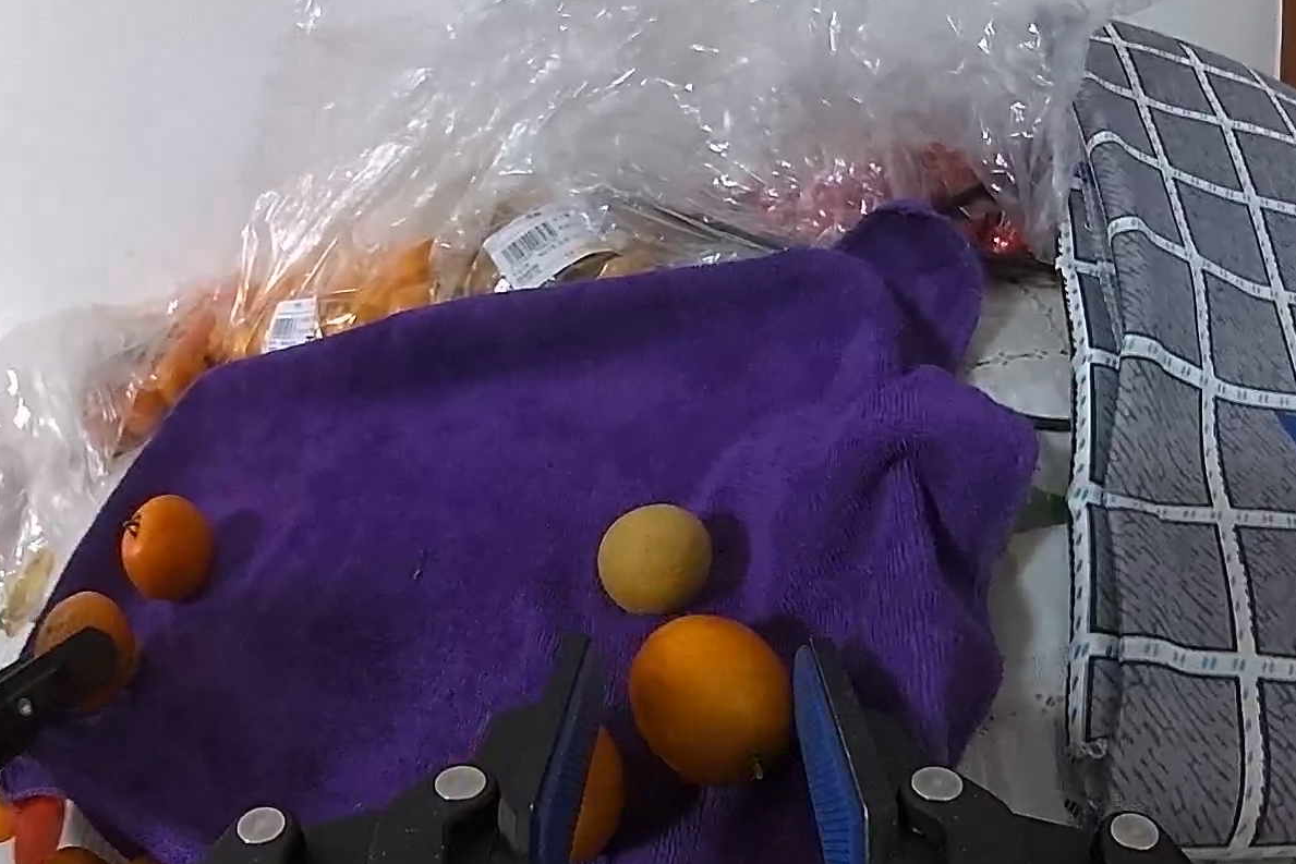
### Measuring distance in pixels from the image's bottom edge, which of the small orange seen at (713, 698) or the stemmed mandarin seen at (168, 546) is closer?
the small orange

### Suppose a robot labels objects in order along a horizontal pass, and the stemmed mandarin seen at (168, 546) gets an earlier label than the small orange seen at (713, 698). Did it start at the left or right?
left

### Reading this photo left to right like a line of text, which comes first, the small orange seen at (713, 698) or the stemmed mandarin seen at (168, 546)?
the stemmed mandarin

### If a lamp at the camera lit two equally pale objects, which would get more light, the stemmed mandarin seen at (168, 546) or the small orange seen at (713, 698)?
the small orange

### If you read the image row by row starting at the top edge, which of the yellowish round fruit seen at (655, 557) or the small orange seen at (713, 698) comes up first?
the yellowish round fruit

